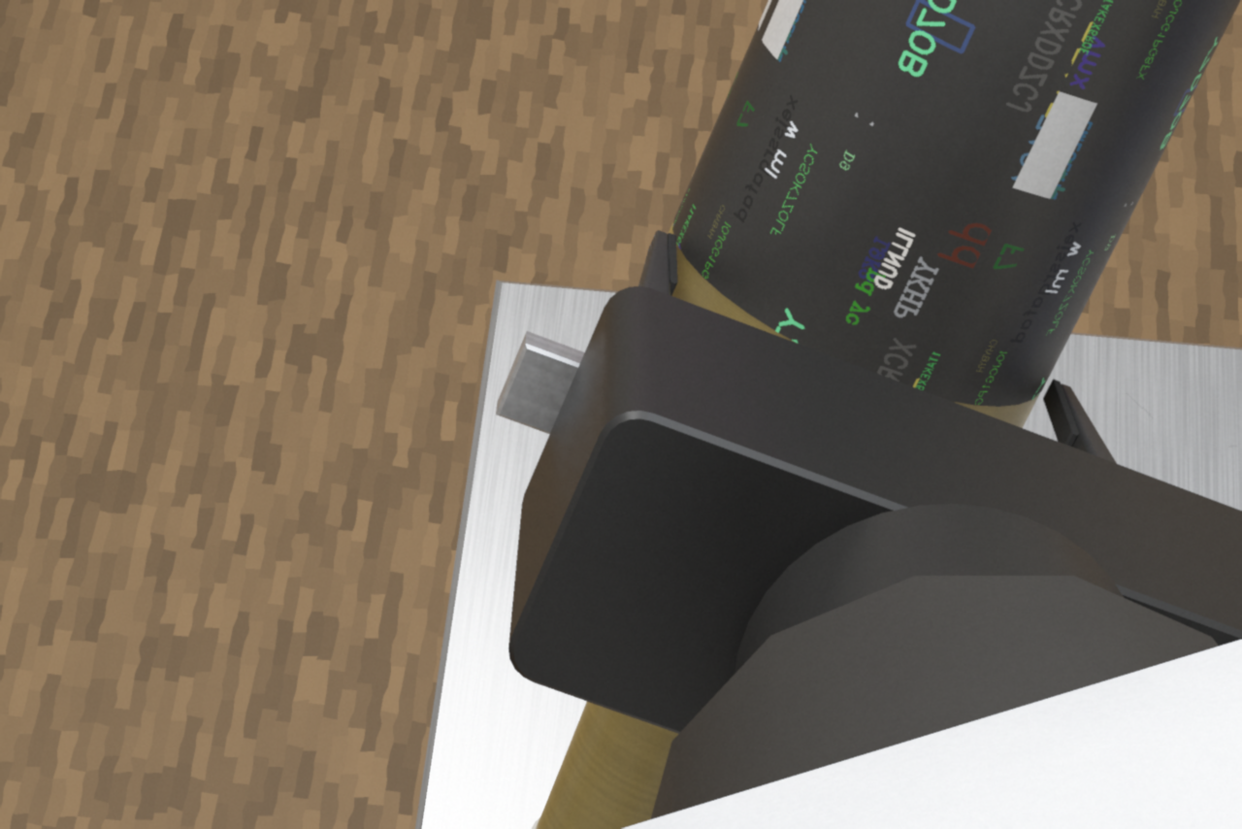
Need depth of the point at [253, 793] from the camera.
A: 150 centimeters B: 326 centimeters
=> A: 150 centimeters
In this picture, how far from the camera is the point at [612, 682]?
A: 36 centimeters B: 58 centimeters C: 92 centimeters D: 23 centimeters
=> A: 36 centimeters
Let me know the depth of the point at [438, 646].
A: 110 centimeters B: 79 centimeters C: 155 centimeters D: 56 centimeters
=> C: 155 centimeters
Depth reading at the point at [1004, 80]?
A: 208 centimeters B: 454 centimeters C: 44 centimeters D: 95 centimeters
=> C: 44 centimeters
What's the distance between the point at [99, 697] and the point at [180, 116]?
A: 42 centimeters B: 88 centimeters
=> A: 42 centimeters
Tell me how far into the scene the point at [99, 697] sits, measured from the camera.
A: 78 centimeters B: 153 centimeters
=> B: 153 centimeters
